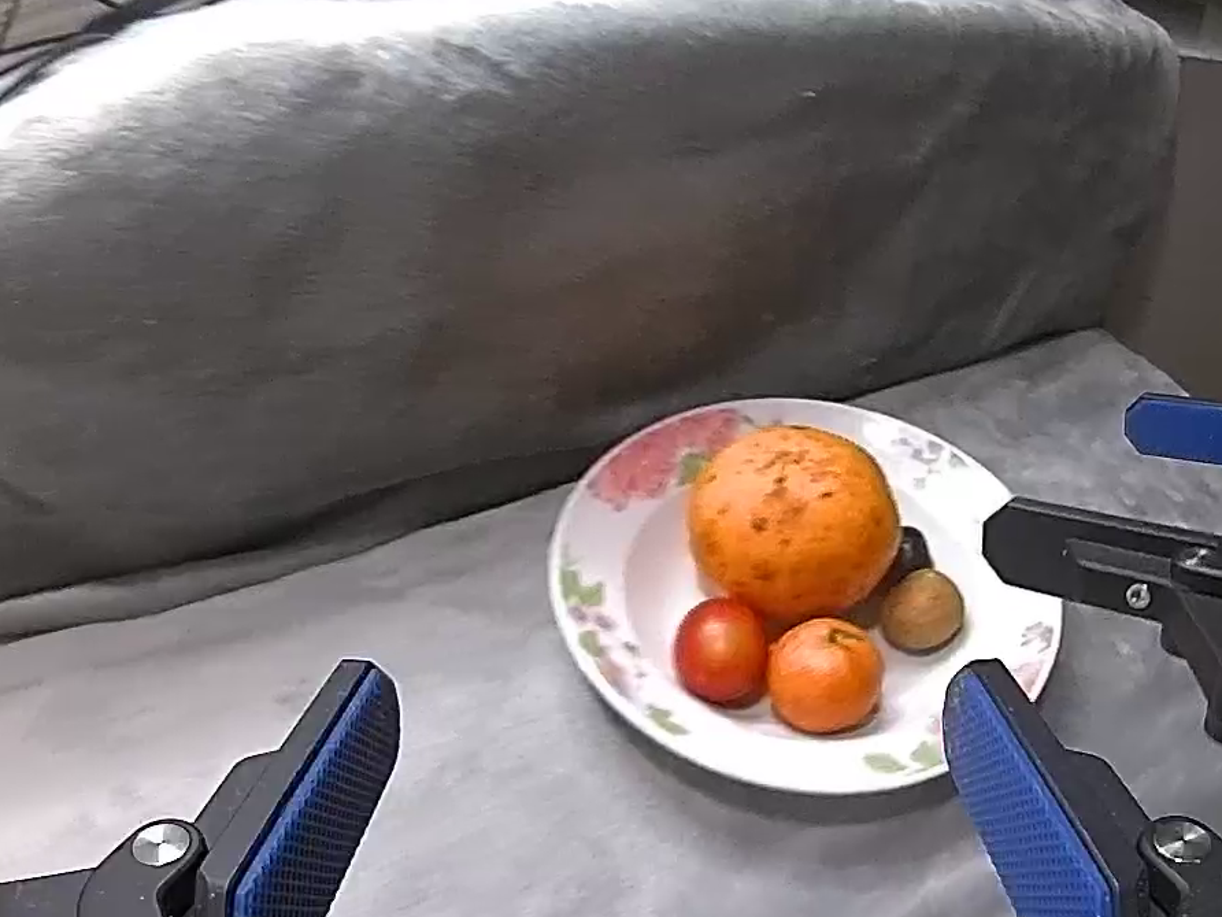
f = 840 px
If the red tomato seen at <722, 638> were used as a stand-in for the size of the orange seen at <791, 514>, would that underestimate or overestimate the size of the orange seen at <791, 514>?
underestimate
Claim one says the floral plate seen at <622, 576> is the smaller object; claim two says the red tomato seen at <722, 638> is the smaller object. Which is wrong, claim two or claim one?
claim one
